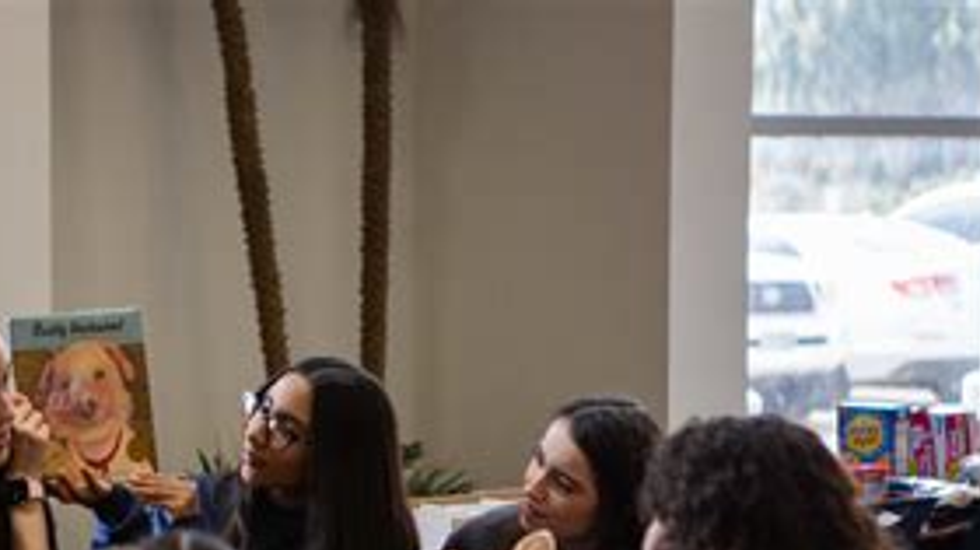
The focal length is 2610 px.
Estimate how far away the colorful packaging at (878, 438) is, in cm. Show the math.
Edge pixels: (889, 402), (890, 476)
True size ≈ 18.0 cm
Size in pixels = √((890 - 889)² + (476 - 402)²) = 74 px
Depth = focal length · true size / size in pixels = 2610 · 18.0 / 74 = 634.9 cm
